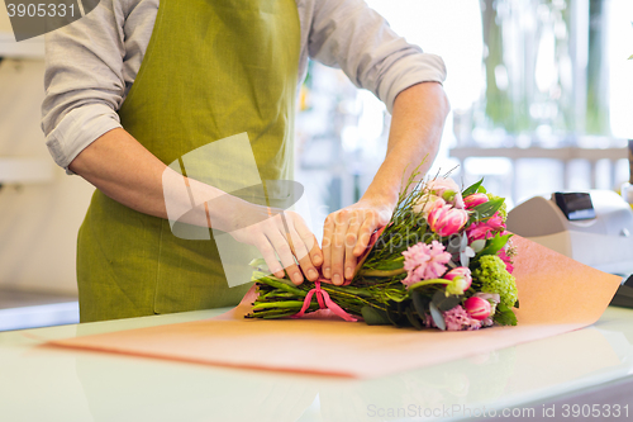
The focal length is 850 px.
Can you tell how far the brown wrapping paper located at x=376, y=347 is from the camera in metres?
0.97 m.
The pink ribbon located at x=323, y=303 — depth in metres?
1.18 m.
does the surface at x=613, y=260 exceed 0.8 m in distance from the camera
Yes.
